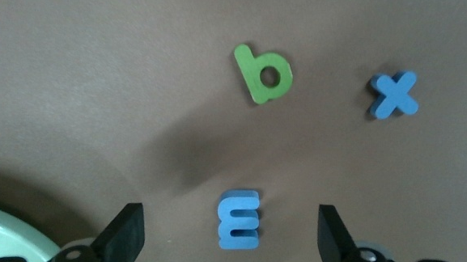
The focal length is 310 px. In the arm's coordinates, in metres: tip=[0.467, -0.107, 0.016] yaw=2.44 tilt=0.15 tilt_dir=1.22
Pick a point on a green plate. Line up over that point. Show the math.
Green plate: pixel (13, 238)
Spot straight below the gripper: (230, 206)
Offset right in the picture ≈ -0.107 m
Offset up in the picture ≈ 0.001 m
Picture right, in the arm's axes = (cos(yaw), sin(yaw)) = (cos(2.44), sin(2.44)) = (-0.764, 0.645)
Picture up, in the arm's axes = (-sin(yaw), cos(yaw)) = (-0.645, -0.764)
Move = offset right * picture right + offset up * picture up = -0.107 * (-0.764, 0.645) + 0.001 * (-0.645, -0.764) = (0.081, -0.070) m
New position = tip + move = (0.467, -0.107) + (0.081, -0.070) = (0.548, -0.177) m
Distance to move = sqrt(0.081^2 + (-0.070)^2) = 0.107 m
Lined up to begin with (within 0.02 m)? 0.107 >= 0.02, so no
